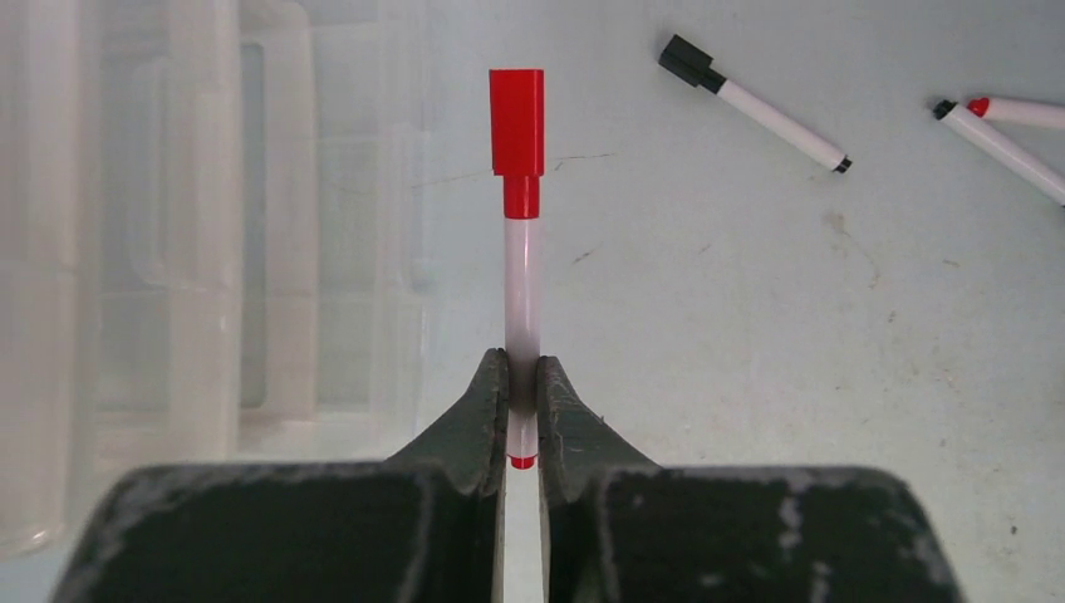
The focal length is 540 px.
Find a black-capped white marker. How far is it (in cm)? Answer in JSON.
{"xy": [682, 59], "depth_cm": 25.8}
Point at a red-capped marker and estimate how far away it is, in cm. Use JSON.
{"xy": [515, 84], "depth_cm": 11.9}
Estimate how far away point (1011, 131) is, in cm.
25.2
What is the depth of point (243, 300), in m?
0.288
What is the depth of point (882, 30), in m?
0.261
